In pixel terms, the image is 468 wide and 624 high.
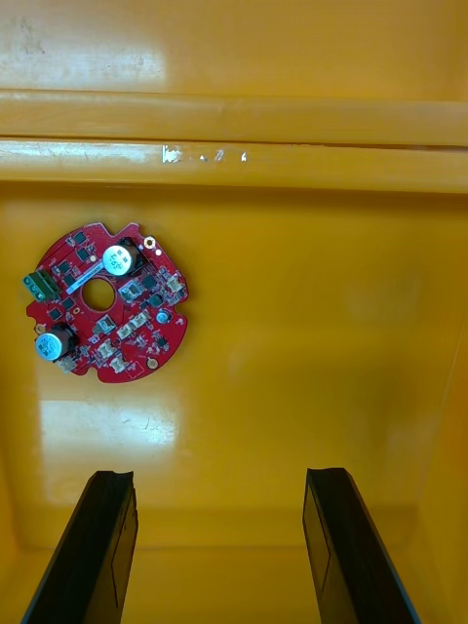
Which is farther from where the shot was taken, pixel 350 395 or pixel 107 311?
pixel 350 395

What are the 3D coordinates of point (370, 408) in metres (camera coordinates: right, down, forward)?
(0.097, 0.070, 0.253)

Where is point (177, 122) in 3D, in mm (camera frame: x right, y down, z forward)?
(-17, -65, 138)

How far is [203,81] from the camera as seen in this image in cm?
19.0

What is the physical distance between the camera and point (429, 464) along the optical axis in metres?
0.27

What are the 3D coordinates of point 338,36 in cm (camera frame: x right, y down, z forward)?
(5.6, -13.0, 18.4)

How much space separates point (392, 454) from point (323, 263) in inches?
5.91

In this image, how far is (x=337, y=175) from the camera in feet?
0.47

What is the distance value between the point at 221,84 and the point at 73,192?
96mm

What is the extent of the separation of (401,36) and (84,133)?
16.0cm

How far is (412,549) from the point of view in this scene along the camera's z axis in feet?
0.94

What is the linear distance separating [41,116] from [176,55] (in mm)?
85

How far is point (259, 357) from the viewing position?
23.9cm

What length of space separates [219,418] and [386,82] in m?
0.22

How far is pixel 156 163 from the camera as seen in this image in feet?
0.47

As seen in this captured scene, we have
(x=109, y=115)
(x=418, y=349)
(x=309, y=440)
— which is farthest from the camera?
(x=309, y=440)

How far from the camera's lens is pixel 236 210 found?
0.21 metres

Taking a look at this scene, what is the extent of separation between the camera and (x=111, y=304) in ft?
0.71

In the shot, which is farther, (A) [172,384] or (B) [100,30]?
(A) [172,384]

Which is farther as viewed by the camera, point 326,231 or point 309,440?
point 309,440

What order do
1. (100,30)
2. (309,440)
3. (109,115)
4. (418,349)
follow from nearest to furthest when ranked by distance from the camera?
(109,115) → (100,30) → (418,349) → (309,440)

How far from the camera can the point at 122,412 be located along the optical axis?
25.1 centimetres

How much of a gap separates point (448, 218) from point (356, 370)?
0.10m
